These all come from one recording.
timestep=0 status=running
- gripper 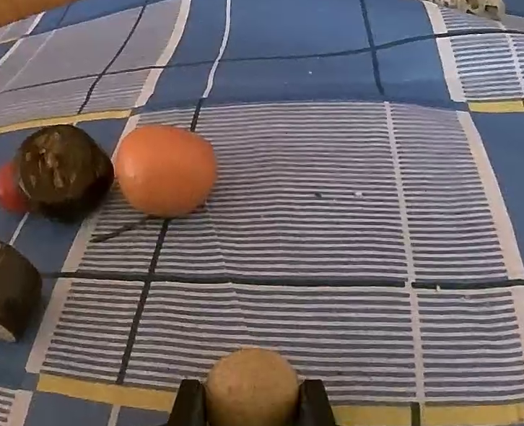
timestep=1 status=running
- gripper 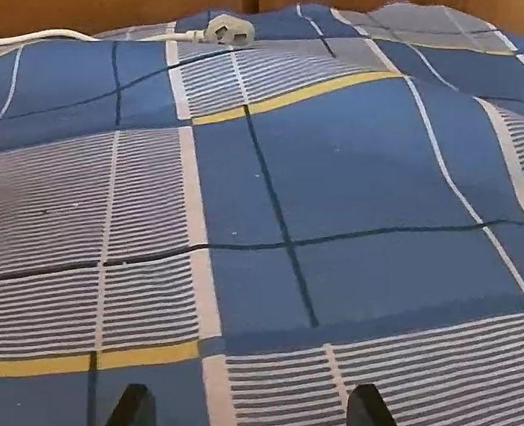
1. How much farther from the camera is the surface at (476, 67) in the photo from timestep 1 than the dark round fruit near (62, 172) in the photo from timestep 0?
7.2 inches
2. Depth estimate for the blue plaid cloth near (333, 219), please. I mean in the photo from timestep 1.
7.7 inches
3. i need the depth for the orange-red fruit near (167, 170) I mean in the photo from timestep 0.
6.4 inches
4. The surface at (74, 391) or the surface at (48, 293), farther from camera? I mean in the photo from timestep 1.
the surface at (48, 293)
